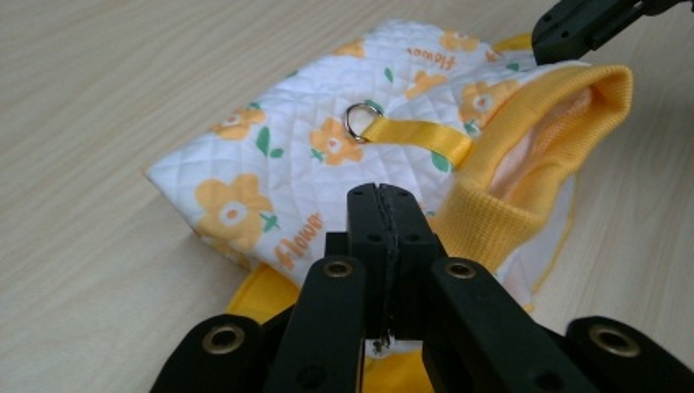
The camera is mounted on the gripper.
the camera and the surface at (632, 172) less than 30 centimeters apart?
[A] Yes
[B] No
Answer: A
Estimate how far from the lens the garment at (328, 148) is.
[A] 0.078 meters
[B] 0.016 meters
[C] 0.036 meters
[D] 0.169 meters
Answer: D
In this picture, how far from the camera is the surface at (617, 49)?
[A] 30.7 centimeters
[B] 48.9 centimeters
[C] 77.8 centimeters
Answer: A
